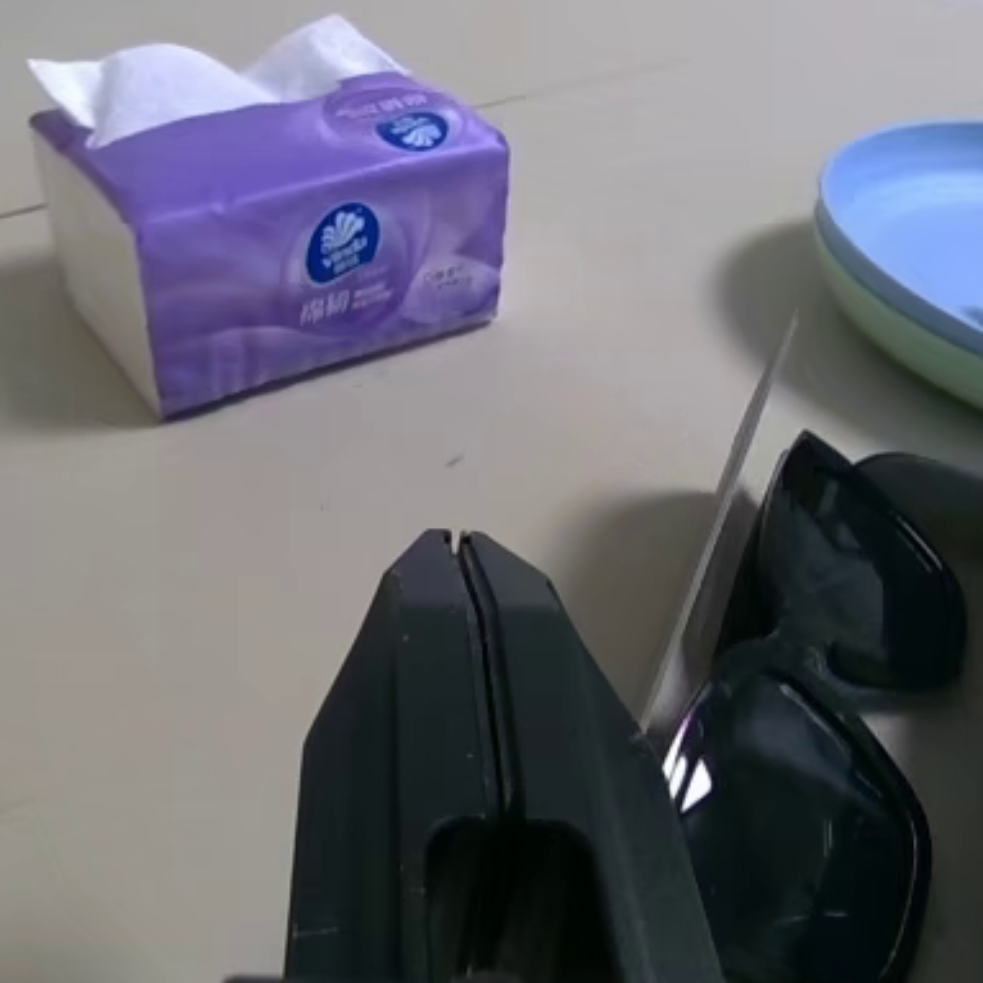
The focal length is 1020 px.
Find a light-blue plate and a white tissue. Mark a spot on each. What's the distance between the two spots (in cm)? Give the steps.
Light-blue plate: pixel (935, 209), depth ≈ 38.1 cm
White tissue: pixel (147, 85), depth ≈ 29.5 cm
Gap in the image plane ≈ 28.1 cm
Depth gap = 38.1 - 29.5 = 8.6 cm
Straight-line distance = sqrt(gap in the image plane^2 + depth gap^2) = sqrt(28.1^2 + 8.6^2) = 29.4 cm
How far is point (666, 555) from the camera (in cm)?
25.4
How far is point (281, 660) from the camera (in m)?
0.225
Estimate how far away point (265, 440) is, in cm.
28.5
